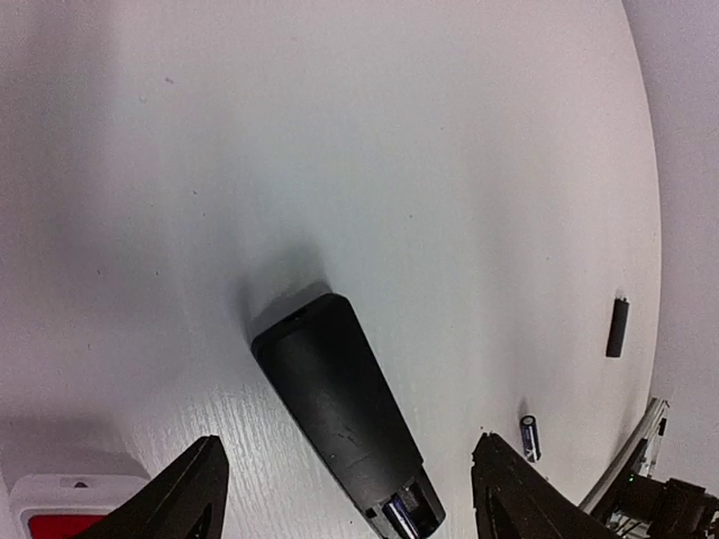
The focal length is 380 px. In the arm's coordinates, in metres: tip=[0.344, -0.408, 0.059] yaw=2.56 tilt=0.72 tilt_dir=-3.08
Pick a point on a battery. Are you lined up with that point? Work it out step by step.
Battery: at (528, 423)
Where the gripper would land if lowered vertically: (281, 410)
Error right in the image ≈ 0.171 m
Error up in the image ≈ -0.059 m
Image right, in the arm's axes = (cos(yaw), sin(yaw)) = (cos(2.56), sin(2.56)) = (-0.836, 0.549)
Image up, in the arm's axes = (-sin(yaw), cos(yaw)) = (-0.549, -0.836)
Move = error right × image right + error up × image up = 0.171 × (-0.836, 0.549) + (-0.059) × (-0.549, -0.836) = (-0.111, 0.143) m
Goal = tip + move = (0.344, -0.408) + (-0.111, 0.143) = (0.233, -0.265) m
Distance to move = √((-0.111)² + 0.143²) = 0.181 m
Lined up (within 0.02 m)? 0.181 ≥ 0.02, so no
